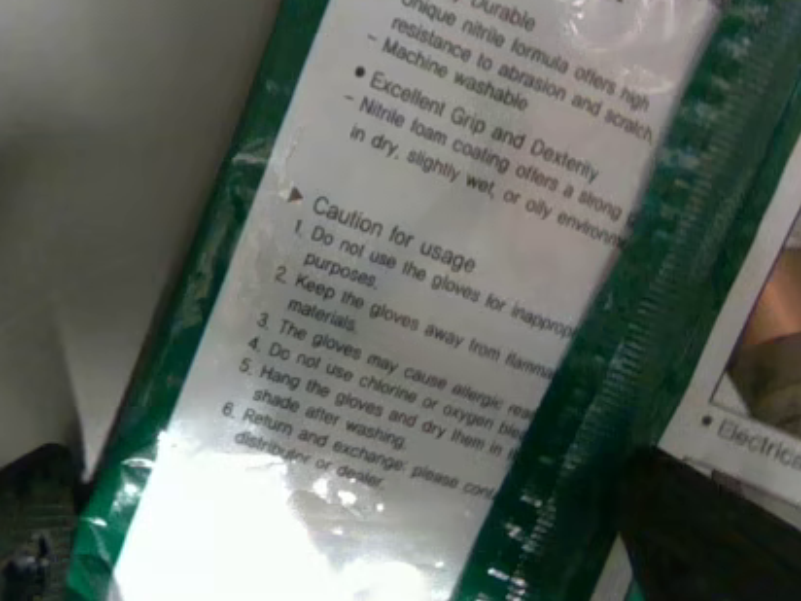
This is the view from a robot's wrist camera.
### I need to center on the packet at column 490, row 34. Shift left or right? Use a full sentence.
Aligning the TCP with the packet at column 490, row 34 requires a shift to the right.

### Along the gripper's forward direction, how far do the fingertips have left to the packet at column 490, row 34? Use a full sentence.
Ignoring sideways offset, the packet at column 490, row 34 is ahead of the fingertips along the gripper's axis by 2.3cm.

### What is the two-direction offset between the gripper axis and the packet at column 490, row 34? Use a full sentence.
In the gripper frame, pointing the fingers straight at the packet at column 490, row 34 calls for a shift of 2.2cm right and 6.2cm up.

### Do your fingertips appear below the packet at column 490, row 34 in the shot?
Yes.

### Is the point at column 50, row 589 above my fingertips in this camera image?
No.

